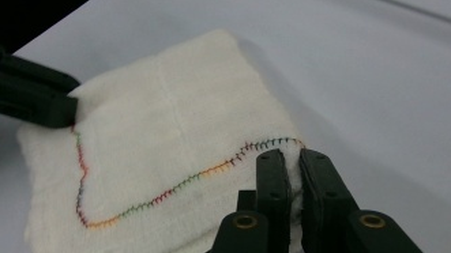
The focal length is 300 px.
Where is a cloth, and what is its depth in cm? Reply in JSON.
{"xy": [141, 174], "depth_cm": 14.0}
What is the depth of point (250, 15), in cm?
19.9
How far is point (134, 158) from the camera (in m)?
0.148
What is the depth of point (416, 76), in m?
0.140
